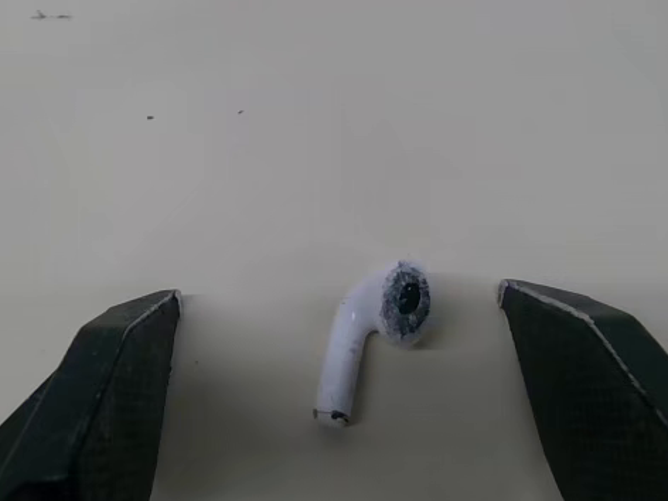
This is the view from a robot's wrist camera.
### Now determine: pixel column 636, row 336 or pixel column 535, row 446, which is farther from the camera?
Pixel column 535, row 446

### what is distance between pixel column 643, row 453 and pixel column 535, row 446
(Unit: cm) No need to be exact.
Around 3 cm

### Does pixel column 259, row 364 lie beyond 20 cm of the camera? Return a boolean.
False

